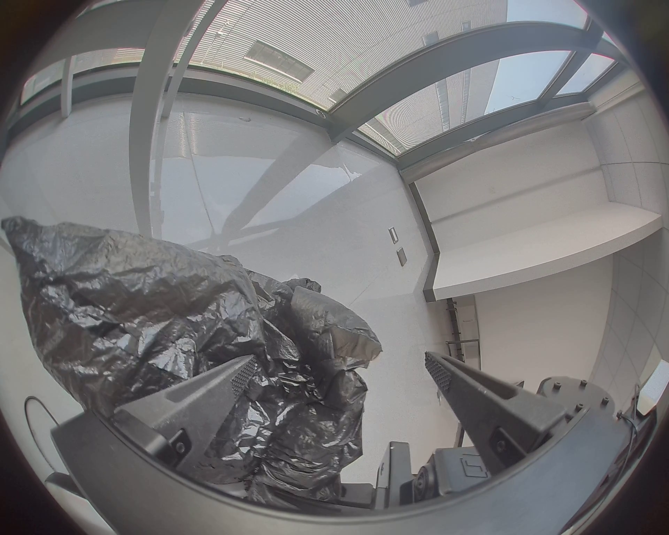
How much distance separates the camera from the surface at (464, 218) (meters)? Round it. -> 1.94
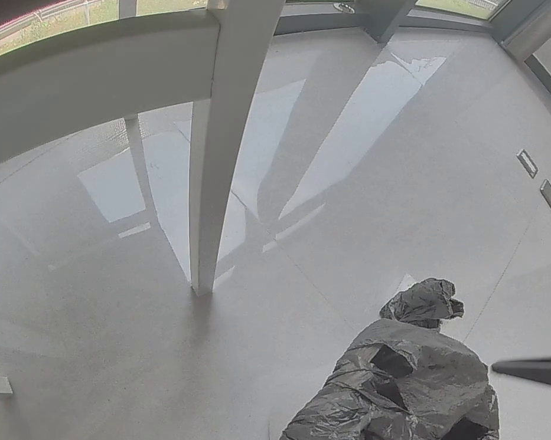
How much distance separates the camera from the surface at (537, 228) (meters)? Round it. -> 0.81
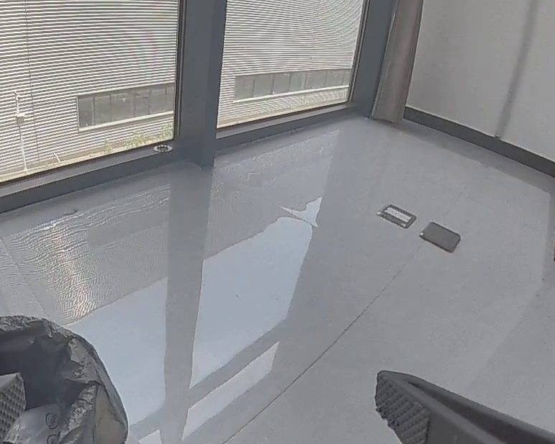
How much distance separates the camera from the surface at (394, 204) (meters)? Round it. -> 1.37
